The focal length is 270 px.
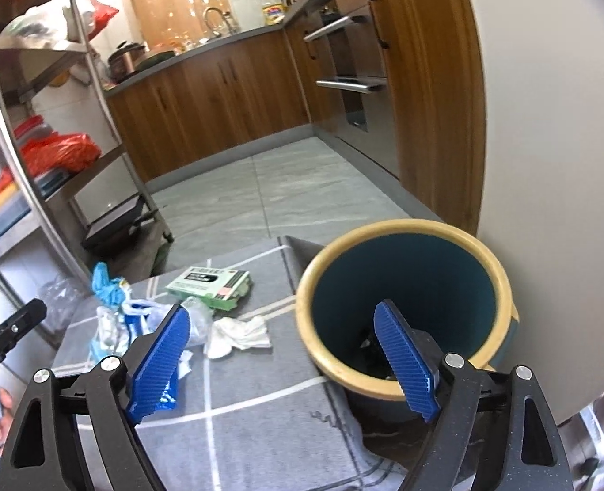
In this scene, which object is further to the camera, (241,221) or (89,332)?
(241,221)

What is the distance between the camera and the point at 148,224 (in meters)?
0.978

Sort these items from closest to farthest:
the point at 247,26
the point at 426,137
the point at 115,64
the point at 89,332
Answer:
the point at 89,332, the point at 426,137, the point at 115,64, the point at 247,26

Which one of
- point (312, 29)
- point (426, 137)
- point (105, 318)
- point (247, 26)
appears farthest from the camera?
point (247, 26)

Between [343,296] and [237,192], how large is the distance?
0.999 meters

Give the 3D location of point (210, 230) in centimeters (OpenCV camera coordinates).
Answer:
(-36.4, -5.7, 104.5)

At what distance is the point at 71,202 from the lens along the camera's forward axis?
82.1 centimetres

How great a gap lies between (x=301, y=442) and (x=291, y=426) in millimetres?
20

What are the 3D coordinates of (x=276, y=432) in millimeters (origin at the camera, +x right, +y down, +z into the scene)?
(-22, 186, 223)

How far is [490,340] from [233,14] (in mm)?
2340

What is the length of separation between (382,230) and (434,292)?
0.457 feet

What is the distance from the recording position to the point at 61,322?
0.575 meters

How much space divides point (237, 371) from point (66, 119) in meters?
1.407

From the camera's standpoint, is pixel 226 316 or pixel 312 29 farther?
pixel 312 29

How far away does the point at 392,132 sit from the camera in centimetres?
70.3

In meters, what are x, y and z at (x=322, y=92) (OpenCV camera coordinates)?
(0.108, -0.732, 1.159)

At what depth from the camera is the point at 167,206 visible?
4.554 feet

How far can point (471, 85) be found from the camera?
0.338m

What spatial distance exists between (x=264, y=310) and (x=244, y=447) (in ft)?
0.605

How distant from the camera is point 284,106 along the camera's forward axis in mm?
1537

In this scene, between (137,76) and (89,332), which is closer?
(89,332)

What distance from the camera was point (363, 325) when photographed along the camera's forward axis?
458 mm

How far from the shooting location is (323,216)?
933 millimetres
